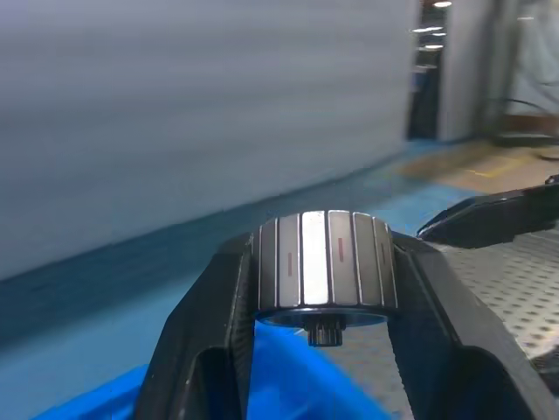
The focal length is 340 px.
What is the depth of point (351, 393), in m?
0.186
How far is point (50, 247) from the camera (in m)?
0.442
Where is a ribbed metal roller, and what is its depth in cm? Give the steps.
Location: (326, 267)
Edges: (258, 282), (394, 274)
Apparent span = √((394 - 258)² + (282 - 274)²) = 136 px
True span ≈ 3.2 cm
Distance from the camera = focal length × true span / apparent span = 340 × 3.2 / 136 = 8.0 cm
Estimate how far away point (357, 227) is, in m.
0.083
